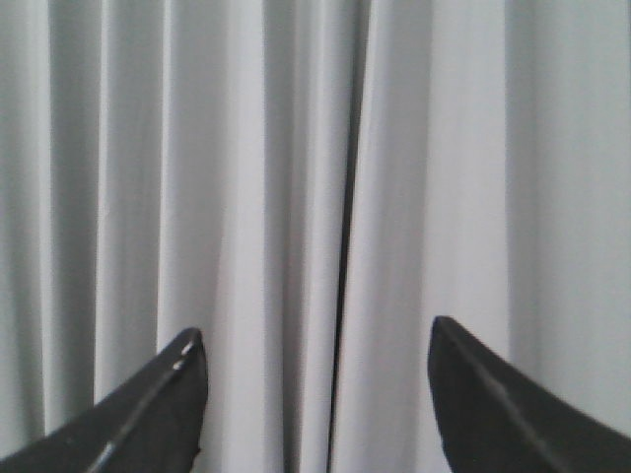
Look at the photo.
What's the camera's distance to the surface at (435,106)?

I'd say 26.3 in.

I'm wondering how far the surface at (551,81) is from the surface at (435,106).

Around 6.2 in, point to point.

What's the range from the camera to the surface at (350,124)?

Approximately 27.2 in.

